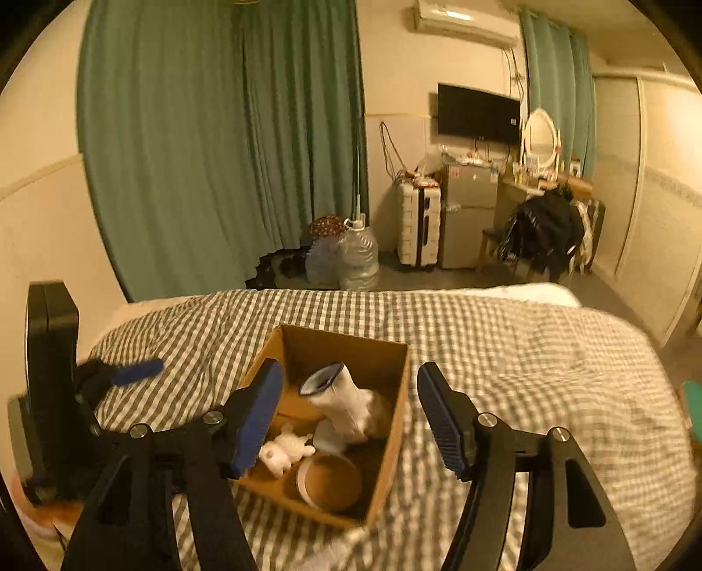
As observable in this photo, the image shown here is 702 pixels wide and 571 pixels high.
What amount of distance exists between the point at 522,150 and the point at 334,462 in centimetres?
244.2

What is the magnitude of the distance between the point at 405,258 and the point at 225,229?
1276 millimetres

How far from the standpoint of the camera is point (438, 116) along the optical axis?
66.14 inches

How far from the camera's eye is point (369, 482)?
0.278 metres

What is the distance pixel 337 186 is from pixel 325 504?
7.475 ft

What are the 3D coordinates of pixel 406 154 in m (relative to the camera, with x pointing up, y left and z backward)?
(1.101, -0.455, -1.910)

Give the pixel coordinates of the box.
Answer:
(395, 422)

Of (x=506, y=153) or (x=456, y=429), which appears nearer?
(x=456, y=429)

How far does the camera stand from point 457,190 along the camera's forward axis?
1667 mm

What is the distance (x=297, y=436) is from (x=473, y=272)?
1.931m

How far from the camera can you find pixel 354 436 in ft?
0.999

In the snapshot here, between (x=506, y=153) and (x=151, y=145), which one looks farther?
(x=506, y=153)

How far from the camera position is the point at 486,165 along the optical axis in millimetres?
1576

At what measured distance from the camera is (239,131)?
1.684 meters

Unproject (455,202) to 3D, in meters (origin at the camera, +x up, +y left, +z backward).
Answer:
(0.636, -0.739, -1.709)

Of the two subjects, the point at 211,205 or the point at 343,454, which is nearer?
the point at 343,454

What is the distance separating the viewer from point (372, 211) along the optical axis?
7.194ft

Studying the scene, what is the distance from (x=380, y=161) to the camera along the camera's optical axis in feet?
6.461
